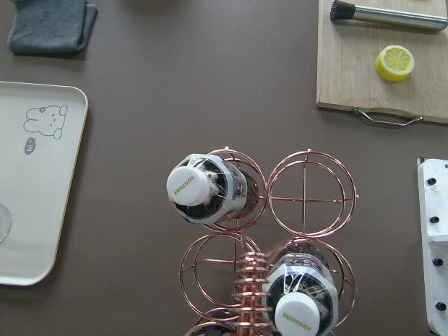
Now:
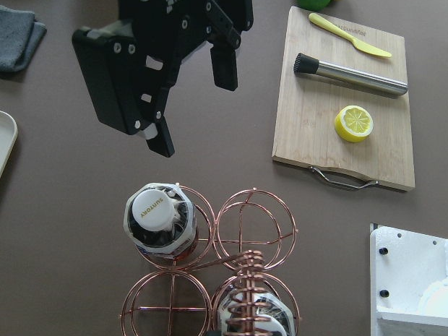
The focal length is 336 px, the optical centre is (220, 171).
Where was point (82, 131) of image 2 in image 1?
[141, 98]
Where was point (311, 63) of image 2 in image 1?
[347, 8]
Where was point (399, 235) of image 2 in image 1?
[446, 166]
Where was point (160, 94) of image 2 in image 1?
moved
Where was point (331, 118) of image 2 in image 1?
[371, 61]
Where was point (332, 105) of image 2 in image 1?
[371, 48]
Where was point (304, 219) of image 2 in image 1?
[352, 158]
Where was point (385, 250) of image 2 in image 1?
[433, 180]
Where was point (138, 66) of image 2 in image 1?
moved
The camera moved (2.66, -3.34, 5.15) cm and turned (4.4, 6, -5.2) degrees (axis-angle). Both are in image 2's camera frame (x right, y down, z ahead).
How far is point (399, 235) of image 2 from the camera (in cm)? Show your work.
Same point in image 1: (446, 166)
Lens distortion: small
Without the rotation = (446, 166) rotated by (-4.4, -6, 5.2) degrees = (397, 209)
Disparity in y = 209 - 235 = -26 px
Pixels from centre = 209 - 171 = 38 px
Depth = (focal length * move down - pixels from centre * move ahead) / disparity = (336 * (-3.34) - 38 * 5.15) / (-26) = (-1122.24 - 195.7) / (-26) = -1317.94 / (-26) = 50.7 cm
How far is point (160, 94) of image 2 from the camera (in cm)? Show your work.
Same point in image 1: it moved, so can't triangulate
Depth: about 22.5 cm
